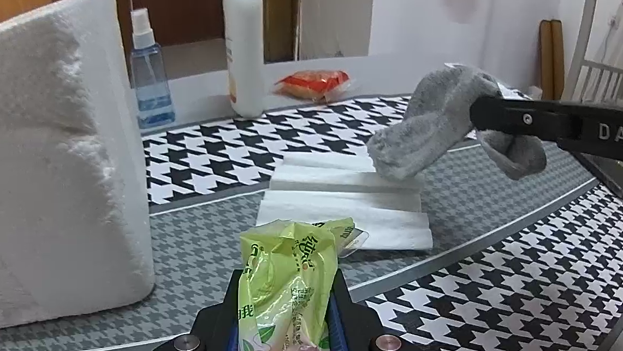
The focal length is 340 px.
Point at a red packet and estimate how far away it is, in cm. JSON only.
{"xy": [314, 82], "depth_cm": 36.4}
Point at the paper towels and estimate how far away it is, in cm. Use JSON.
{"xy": [338, 205], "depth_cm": 21.1}
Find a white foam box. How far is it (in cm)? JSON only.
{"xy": [5, 183], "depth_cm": 10.0}
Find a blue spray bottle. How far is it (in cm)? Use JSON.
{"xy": [148, 74], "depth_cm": 30.0}
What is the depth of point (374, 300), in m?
0.175
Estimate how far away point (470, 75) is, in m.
0.158
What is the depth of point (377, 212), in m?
0.209
